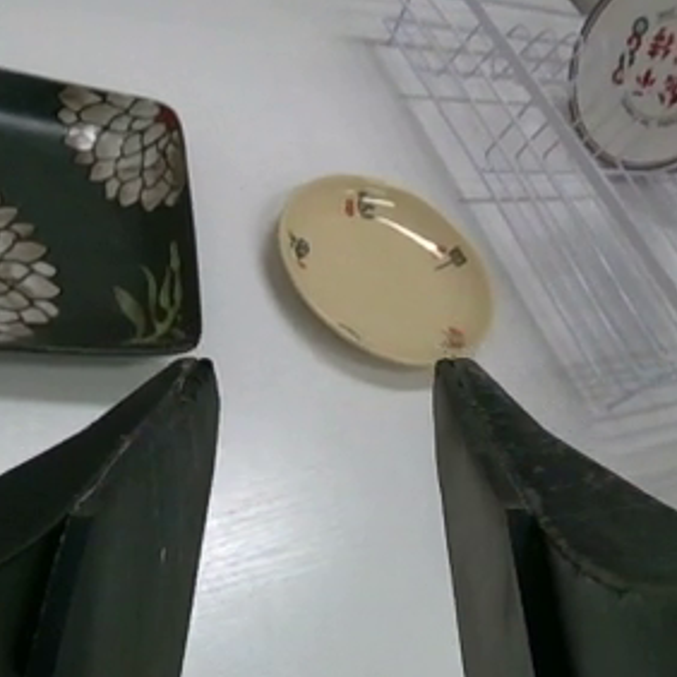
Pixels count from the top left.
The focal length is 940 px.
<question>Would you say the cream plate at [385, 270] is narrower than 20 centimeters? Answer yes or no.</question>
<answer>Yes.</answer>
<question>Taking the dish rack at [603, 262] as the reference point, is the cream plate at [385, 270] to the right or to the left in the picture?</question>
<answer>left</answer>
